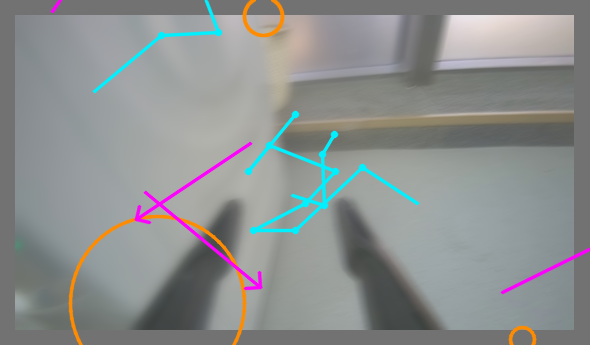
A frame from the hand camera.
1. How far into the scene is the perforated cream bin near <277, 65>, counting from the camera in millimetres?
~763 mm
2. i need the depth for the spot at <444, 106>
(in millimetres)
~789 mm
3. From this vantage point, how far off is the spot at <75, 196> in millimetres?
~131 mm
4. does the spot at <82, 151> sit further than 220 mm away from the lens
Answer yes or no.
no
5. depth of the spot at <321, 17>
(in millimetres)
~890 mm
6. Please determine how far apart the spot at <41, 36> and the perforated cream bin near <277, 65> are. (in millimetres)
~713 mm
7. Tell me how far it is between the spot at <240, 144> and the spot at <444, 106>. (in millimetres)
~737 mm
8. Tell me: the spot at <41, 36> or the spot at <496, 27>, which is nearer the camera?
the spot at <41, 36>
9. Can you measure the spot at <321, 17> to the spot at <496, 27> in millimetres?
~639 mm
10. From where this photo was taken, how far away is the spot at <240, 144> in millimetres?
~365 mm
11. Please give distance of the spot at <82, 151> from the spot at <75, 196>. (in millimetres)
~27 mm
